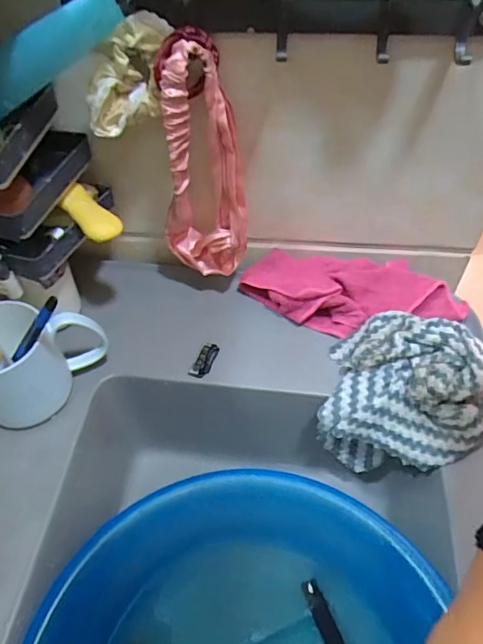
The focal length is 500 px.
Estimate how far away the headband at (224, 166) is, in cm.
46.8
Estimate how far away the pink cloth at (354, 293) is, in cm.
53.5
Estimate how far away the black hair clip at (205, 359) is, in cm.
50.3
